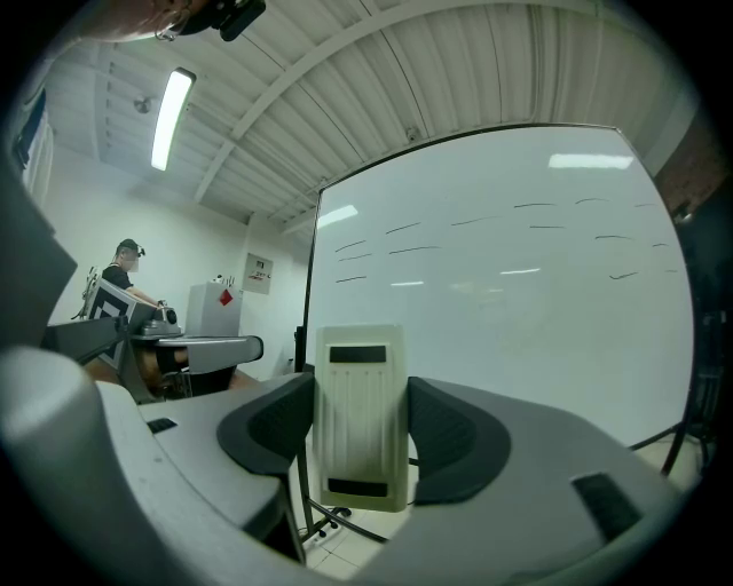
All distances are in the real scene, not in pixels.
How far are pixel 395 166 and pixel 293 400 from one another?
63.7 centimetres

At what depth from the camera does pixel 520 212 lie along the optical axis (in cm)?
29.2

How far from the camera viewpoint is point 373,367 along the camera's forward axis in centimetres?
8.7

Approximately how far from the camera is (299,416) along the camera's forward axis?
78 mm

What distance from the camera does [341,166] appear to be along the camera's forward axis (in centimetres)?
166.2

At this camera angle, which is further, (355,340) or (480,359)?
(480,359)

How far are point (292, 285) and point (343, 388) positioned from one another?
3.21 metres

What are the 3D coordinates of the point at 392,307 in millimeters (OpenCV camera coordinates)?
(61, 39, 412)

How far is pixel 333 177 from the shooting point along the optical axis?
1.83 m

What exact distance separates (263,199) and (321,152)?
1.22 m

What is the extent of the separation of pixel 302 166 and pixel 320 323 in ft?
6.43

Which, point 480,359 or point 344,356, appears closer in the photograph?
point 344,356

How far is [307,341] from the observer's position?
0.53m

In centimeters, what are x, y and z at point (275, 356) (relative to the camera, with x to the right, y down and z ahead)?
(-153.2, 109.7, 260.6)

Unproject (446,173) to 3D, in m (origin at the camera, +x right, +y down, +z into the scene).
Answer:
(0.219, -0.326, 0.400)

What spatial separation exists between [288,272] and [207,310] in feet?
5.08

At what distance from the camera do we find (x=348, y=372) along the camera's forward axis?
8.7 centimetres

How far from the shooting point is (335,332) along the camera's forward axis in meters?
0.10

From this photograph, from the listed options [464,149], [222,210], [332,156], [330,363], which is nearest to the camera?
[330,363]

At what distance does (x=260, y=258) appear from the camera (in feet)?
8.21

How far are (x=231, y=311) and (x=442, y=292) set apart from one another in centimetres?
230.5

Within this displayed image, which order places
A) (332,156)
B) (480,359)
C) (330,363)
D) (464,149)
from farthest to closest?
(332,156)
(464,149)
(480,359)
(330,363)
